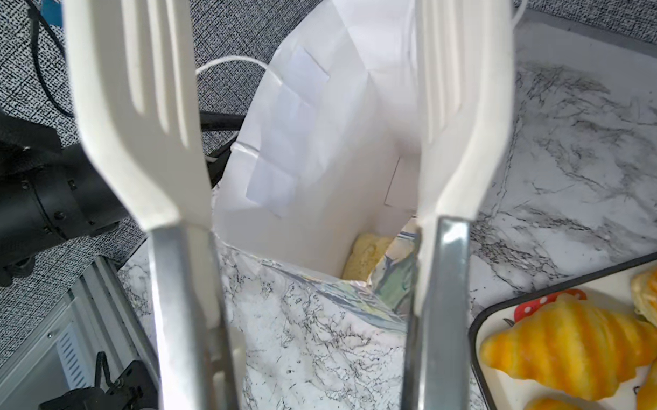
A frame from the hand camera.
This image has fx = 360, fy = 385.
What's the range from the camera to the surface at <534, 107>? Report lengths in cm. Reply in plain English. The distance from the camera to the surface at <534, 107> is 47.0 centimetres.
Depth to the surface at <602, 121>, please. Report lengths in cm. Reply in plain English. The distance between the lens and the surface at <602, 121> is 43.3 centimetres.
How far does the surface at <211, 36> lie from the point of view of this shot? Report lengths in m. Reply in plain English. The z-distance from the camera to the surface at <211, 36> is 0.595 metres.
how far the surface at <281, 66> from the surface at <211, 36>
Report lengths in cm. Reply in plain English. distance from the surface at <281, 66> to the surface at <211, 36> is roughly 38.1 centimetres
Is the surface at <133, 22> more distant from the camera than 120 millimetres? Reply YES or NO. NO
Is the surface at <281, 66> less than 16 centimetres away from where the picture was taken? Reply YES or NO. NO
